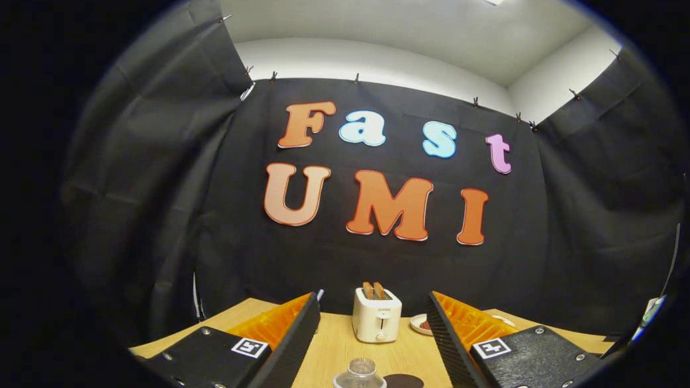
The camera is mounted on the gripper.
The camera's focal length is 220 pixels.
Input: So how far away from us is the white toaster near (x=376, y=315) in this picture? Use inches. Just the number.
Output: 18.3
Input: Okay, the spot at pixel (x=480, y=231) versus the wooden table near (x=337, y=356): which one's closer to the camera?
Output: wooden table near (x=337, y=356)
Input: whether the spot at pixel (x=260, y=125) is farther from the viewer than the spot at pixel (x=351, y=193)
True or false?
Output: true
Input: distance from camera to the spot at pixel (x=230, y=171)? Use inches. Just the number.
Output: 35.9
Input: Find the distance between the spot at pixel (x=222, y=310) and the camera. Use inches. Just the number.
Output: 27.8
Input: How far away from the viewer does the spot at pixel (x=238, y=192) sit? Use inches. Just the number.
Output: 35.3
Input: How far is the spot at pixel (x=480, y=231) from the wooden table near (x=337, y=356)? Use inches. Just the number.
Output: 33.2
